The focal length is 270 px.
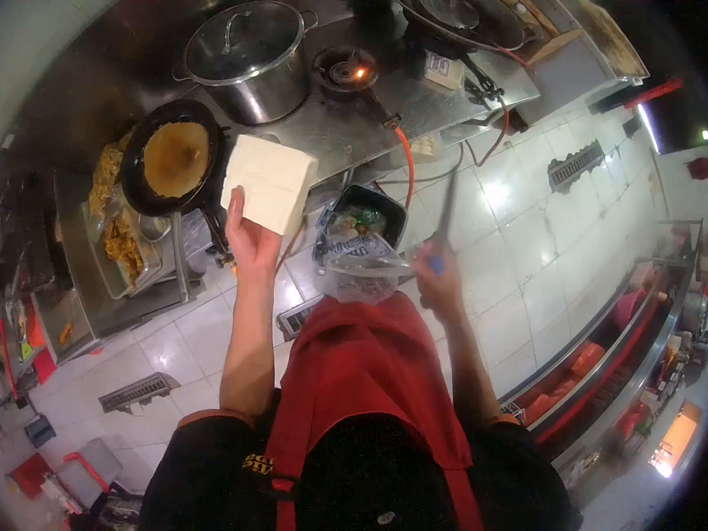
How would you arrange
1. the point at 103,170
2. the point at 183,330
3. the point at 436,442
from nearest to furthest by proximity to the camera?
the point at 436,442 < the point at 103,170 < the point at 183,330

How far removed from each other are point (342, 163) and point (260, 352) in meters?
0.58

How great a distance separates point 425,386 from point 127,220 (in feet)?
3.14

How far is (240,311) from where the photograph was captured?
0.37m

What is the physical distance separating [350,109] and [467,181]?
1.01m

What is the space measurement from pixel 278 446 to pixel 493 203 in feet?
5.44

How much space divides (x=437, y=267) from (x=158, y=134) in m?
0.77

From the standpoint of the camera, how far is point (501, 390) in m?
1.53

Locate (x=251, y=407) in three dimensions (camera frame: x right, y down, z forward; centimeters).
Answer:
(-14.3, 20.7, 33.7)

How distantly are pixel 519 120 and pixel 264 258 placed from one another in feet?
5.98

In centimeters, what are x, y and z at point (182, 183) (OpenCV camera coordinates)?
(-43.0, -21.3, 57.1)

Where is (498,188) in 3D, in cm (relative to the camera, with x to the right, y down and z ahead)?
(91.2, -47.1, 148.5)

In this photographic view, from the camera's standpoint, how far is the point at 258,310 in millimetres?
376

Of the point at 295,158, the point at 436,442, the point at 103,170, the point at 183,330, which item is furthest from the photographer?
the point at 183,330

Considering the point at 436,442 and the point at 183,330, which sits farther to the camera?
the point at 183,330

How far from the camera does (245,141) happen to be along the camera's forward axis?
33.4 centimetres

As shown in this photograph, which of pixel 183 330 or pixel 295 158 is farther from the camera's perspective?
pixel 183 330

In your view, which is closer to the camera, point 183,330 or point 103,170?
point 103,170

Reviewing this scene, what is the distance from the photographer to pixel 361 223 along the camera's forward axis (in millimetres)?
1071

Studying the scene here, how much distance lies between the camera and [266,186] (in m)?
0.34

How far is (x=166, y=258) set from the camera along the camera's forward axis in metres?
0.73

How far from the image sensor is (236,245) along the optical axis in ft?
1.19

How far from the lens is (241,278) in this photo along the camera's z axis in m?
0.37
